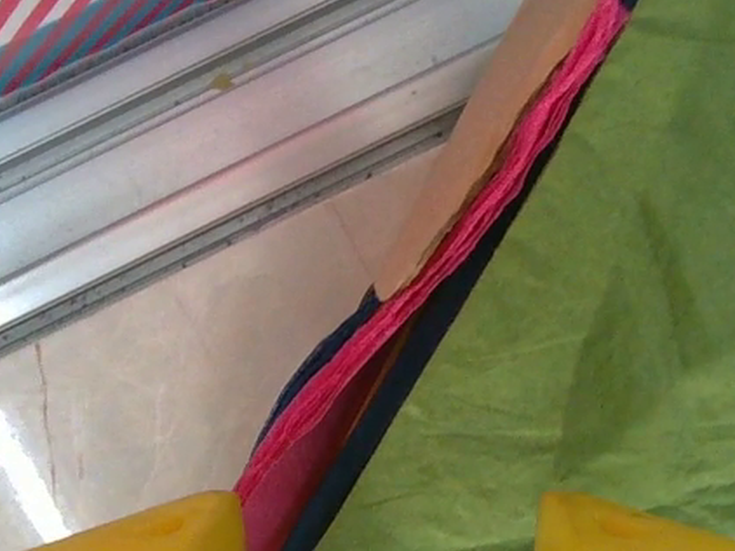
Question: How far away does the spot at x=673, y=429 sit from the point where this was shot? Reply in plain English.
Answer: It's roughly 3.6 in from the lens.

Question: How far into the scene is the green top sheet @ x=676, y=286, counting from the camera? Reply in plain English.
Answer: That's 3.5 in.

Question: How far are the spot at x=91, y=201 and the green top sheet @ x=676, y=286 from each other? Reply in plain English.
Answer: They're about 5.8 in apart.

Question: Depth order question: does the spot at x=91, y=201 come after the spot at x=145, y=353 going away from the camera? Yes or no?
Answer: yes

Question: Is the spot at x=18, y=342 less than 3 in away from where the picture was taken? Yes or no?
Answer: no

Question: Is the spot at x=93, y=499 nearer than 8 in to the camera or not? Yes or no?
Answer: yes

